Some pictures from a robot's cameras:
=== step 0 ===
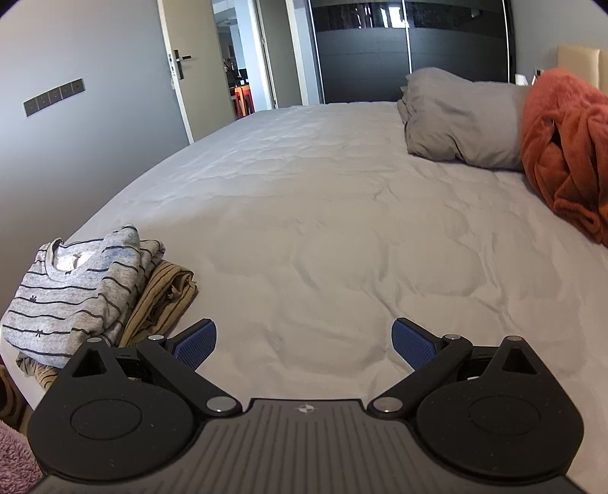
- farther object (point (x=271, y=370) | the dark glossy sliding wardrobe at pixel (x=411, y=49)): the dark glossy sliding wardrobe at pixel (x=411, y=49)
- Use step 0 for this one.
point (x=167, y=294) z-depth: 0.32 meters
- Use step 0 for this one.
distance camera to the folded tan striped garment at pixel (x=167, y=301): 0.32 meters
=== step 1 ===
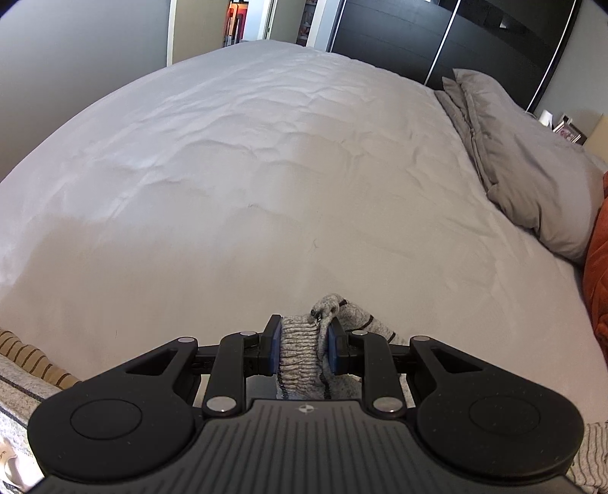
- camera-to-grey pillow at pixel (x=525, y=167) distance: 0.51 meters
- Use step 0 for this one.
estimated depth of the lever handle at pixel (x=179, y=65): 1.71 meters
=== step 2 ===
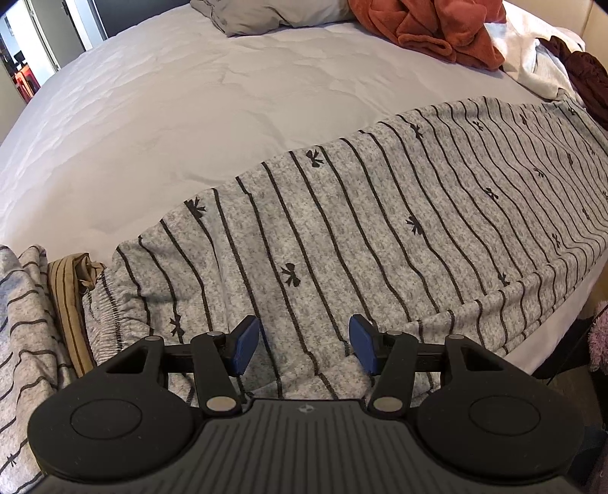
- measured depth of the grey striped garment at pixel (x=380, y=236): 0.23 meters
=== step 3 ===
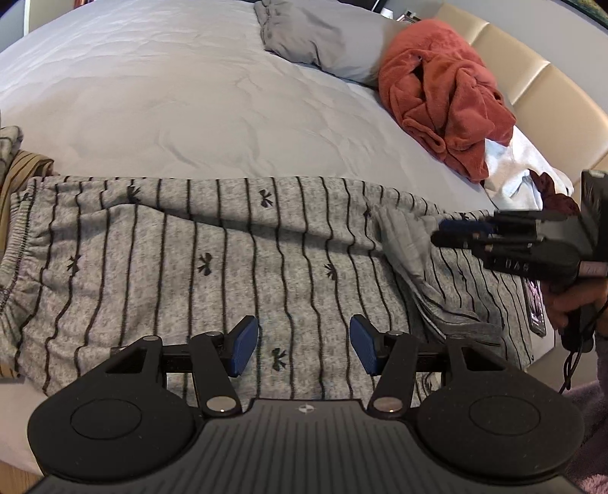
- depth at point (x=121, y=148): 0.26 meters
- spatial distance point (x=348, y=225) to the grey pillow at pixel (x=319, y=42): 0.59 meters
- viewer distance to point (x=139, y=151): 0.27 meters
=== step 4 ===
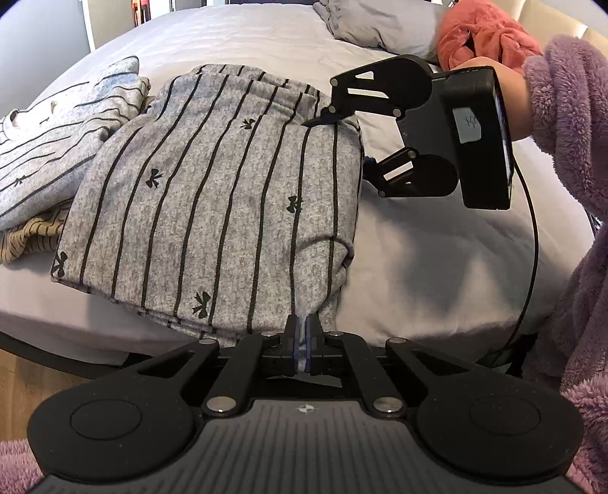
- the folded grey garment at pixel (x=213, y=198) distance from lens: 0.18 meters
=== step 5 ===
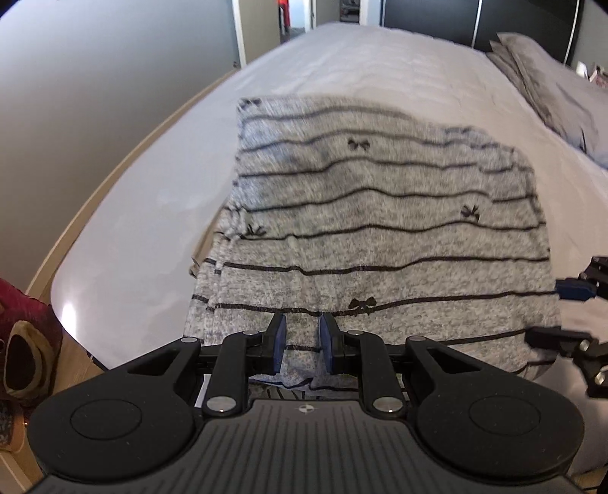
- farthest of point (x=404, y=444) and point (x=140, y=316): point (x=140, y=316)
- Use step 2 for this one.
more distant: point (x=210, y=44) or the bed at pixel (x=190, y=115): point (x=210, y=44)
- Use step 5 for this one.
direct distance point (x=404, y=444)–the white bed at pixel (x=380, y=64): 0.86 meters
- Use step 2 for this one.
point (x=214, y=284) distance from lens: 0.20 meters
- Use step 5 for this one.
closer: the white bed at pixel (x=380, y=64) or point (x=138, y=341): point (x=138, y=341)
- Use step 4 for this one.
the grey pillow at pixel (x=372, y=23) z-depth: 0.62 meters
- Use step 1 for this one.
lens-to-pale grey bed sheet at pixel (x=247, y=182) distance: 0.35 meters
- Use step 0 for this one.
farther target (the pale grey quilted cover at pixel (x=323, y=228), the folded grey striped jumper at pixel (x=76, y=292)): the pale grey quilted cover
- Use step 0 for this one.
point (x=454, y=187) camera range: 0.51 meters
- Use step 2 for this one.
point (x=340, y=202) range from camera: 0.24 meters
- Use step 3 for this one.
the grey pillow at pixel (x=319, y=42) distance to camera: 0.59 meters
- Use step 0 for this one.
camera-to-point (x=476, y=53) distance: 1.60 meters
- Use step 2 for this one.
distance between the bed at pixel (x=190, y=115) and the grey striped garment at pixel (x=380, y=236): 0.32 meters
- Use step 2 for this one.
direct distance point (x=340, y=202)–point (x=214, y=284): 0.12 meters
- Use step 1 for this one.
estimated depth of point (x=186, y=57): 1.53 meters
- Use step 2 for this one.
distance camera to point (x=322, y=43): 0.46 meters
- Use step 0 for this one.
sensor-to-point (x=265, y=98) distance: 3.39 meters
